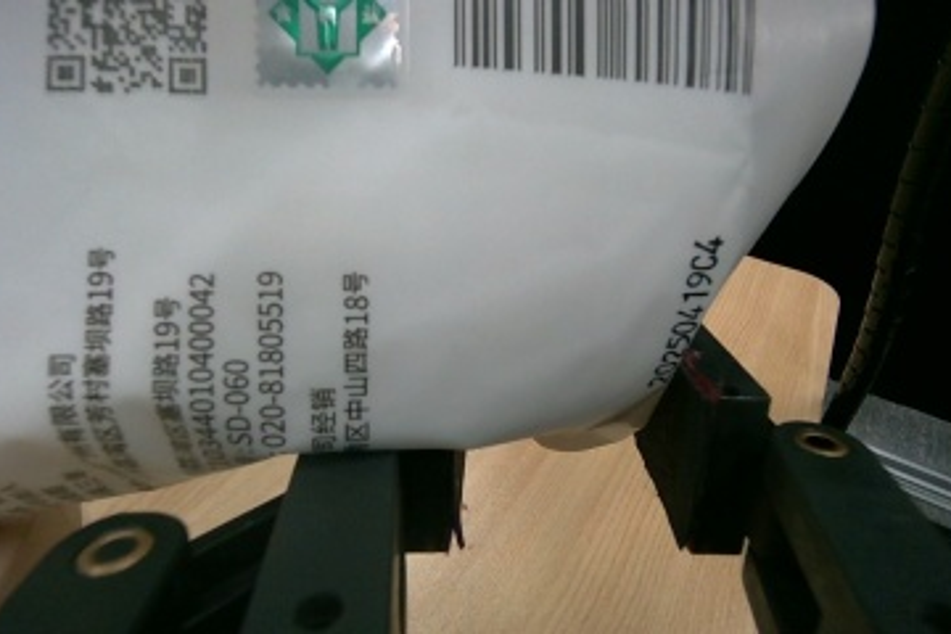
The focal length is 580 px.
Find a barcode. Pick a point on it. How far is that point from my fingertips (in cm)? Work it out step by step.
Where the fingertips would meet: at (543, 355), depth ~ 11.4 cm
Barcode: at (674, 43), depth ~ 5.6 cm
Forward = object depth - fingertip depth = 5.6 - 11.4 = -5.8 cm
Right of the fingertips ~ 0.8 cm
Down from the fingertips ~ -3.5 cm
Distance = sqrt(forward**2 + right**2 + down**2) = sqrt((-5.8)**2 + 0.8**2 + (-3.5)**2) = 6.8 cm
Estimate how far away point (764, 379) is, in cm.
26.9
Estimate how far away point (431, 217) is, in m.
0.06
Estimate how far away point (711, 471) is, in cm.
7.2
